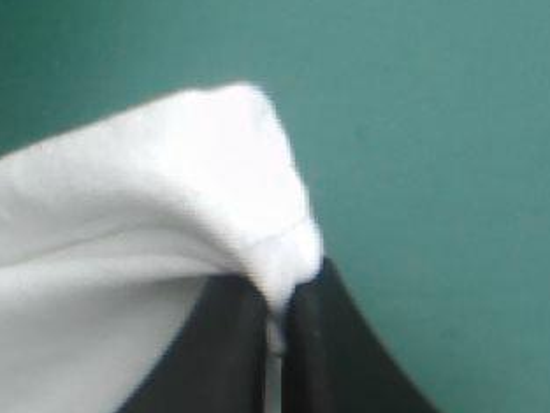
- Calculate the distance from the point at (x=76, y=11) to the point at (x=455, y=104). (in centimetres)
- 9.4 centimetres.
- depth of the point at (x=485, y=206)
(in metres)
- 0.204 metres.
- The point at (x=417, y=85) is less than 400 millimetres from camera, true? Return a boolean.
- True
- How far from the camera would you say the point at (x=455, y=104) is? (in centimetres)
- 20.6 centimetres.
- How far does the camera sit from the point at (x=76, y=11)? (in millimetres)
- 207 millimetres.
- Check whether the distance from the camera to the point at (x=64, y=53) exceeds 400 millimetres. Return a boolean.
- False
